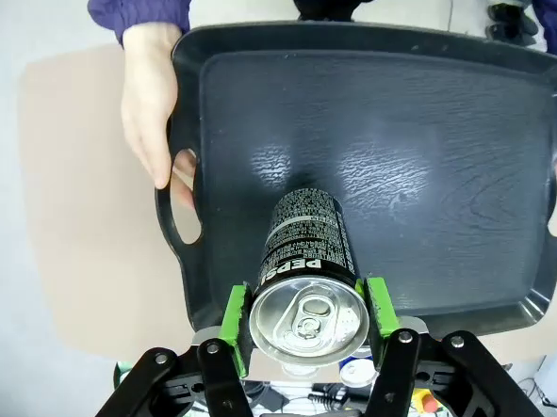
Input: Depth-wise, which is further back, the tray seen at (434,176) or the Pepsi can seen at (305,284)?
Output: the tray
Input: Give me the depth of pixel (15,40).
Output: 1233 millimetres
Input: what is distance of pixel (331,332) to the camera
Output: 132 millimetres
